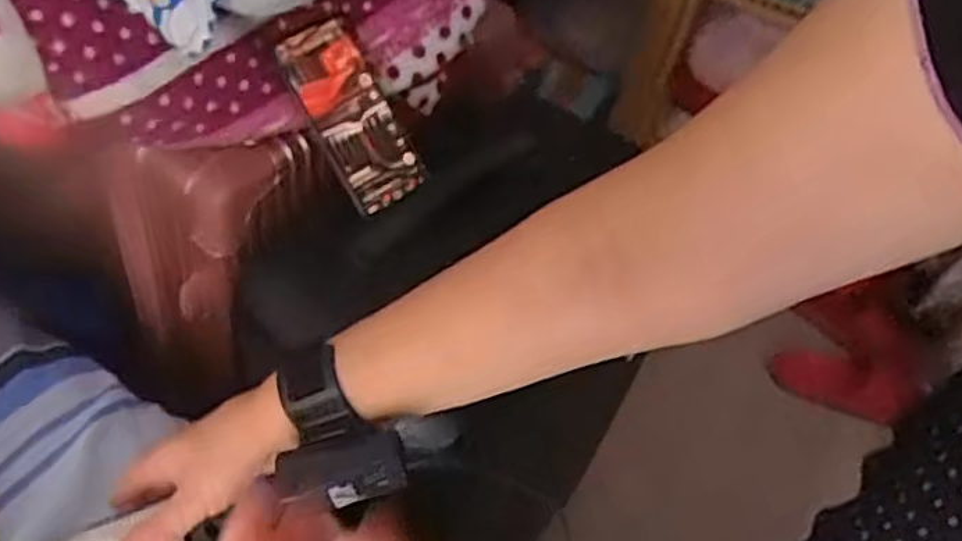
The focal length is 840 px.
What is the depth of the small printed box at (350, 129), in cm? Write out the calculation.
Opposite edges: (304, 27), (398, 202)
Physical span ≈ 15.8 cm
Span in the image = √((398 - 304)² + (202 - 27)²) = 199 px
Distance from the camera = focal length × physical span / span in the image = 840 × 15.8 / 199 = 66.7 cm
